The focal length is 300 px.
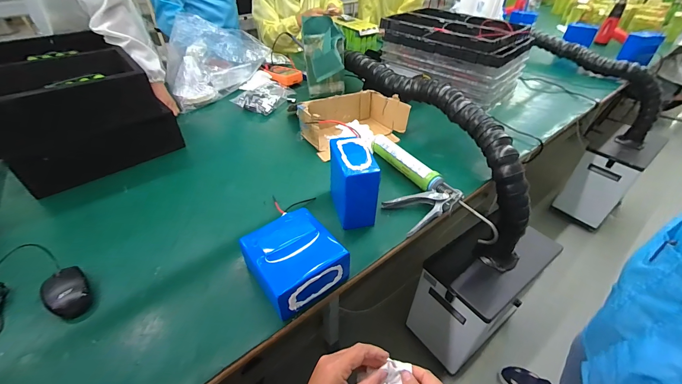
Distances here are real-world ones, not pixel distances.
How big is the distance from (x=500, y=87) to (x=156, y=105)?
3.776ft

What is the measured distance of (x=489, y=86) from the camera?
1.069 m

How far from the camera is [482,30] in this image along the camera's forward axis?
115.3 cm

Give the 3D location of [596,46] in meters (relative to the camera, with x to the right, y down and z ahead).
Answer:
(1.648, -0.939, 1.949)

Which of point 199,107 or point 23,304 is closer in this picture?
point 23,304

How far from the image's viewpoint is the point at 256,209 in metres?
0.716

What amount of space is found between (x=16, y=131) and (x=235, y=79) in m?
0.741

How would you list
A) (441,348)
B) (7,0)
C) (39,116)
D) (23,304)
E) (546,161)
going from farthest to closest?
(546,161) → (7,0) → (441,348) → (39,116) → (23,304)

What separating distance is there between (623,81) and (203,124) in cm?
184.9

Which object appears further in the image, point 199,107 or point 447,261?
point 199,107

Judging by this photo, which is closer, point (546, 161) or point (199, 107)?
point (199, 107)

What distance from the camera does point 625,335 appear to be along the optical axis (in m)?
0.559

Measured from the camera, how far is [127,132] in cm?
82.6

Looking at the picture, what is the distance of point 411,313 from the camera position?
1118 millimetres

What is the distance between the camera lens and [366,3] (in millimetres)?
2022

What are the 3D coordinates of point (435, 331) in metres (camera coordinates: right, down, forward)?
(0.331, 0.487, 1.052)

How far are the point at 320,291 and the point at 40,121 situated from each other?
732 millimetres

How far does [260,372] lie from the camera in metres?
1.019

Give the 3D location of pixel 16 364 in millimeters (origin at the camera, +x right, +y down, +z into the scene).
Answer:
(-446, 237, 415)

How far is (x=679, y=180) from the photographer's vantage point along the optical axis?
1.711 meters

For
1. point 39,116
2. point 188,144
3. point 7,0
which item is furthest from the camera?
point 7,0

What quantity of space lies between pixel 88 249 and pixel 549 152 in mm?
2814

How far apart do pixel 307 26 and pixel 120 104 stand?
616 mm
